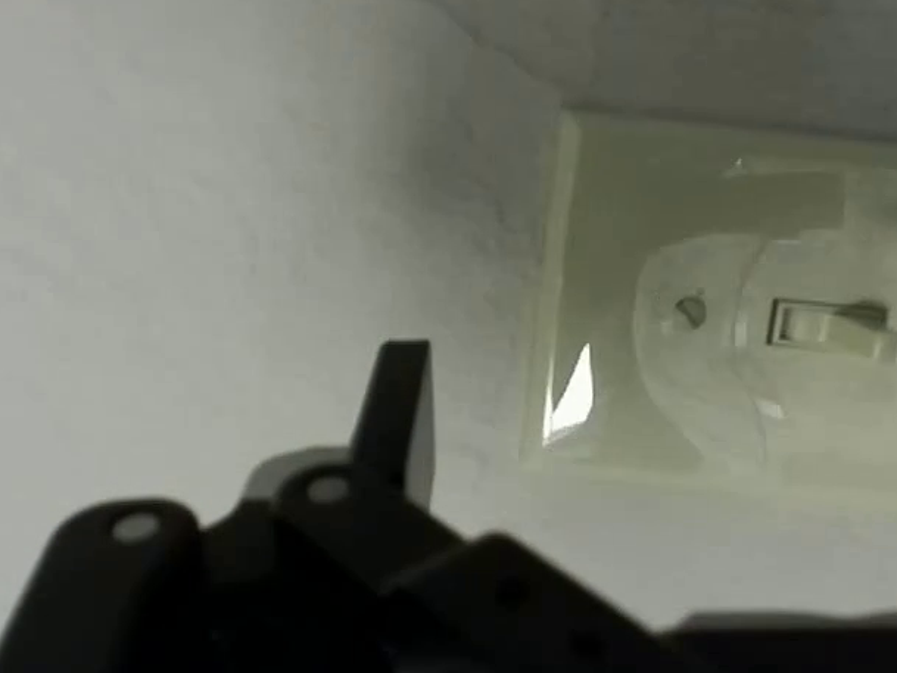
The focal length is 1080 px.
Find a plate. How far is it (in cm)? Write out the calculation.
Pixel: (667, 418)
Opposite edges: (813, 501), (851, 144)
Apparent size = √((851 − 813)² + (501 − 144)²) = 359 px
True size ≈ 8.0 cm
Depth = focal length × true size / apparent size = 1080 × 8.0 / 359 = 24.1 cm
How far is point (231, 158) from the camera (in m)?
0.23
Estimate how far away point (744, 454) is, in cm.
24.0
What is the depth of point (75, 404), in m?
0.24
